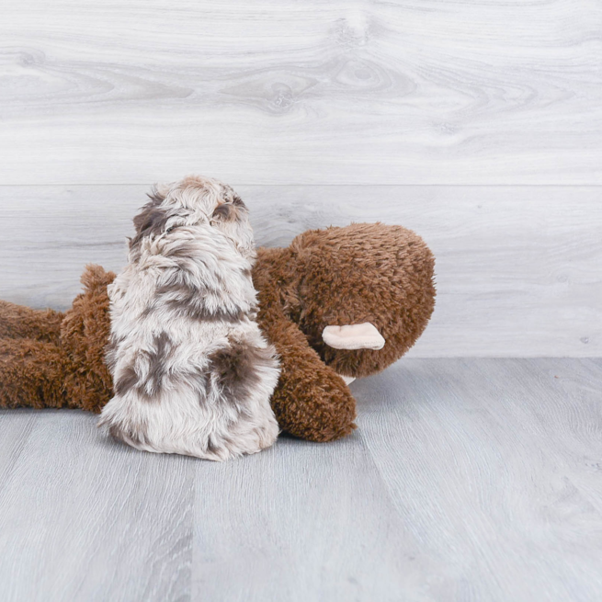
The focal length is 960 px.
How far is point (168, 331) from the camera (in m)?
0.881
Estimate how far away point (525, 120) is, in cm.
106.4
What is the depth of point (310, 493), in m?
0.818
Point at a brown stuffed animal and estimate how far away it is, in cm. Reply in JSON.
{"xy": [297, 315], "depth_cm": 96.2}
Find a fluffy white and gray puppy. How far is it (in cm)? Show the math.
Location: (189, 330)
Edges: (187, 178), (192, 454)
Apparent span = √((192 - 187)² + (454 - 178)²) = 276 px
Actual span ≈ 25.6 cm
Distance from the camera = focal length · actual span / apparent span = 960 · 25.6 / 276 = 89.0 cm
